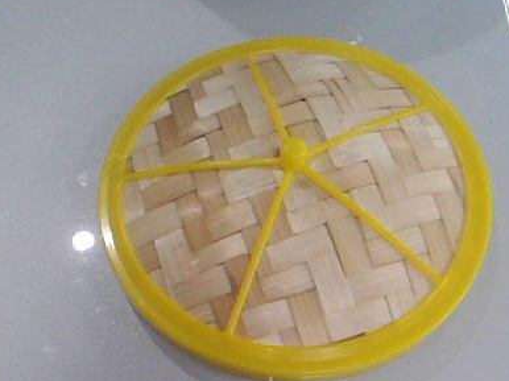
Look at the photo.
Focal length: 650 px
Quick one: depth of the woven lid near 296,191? 0.34 m
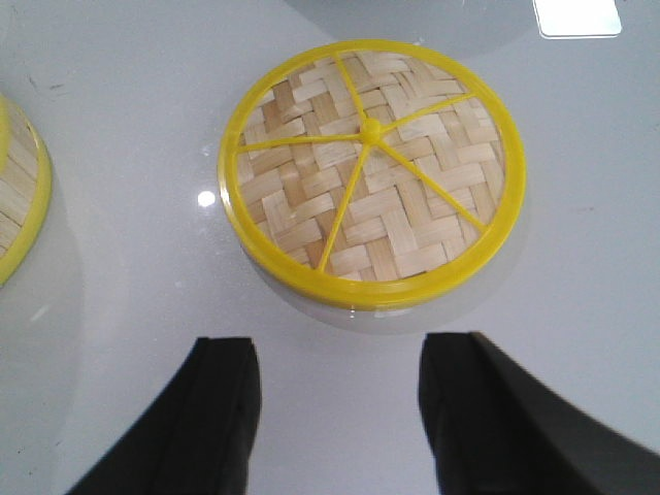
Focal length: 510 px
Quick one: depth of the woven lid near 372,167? 0.34 m
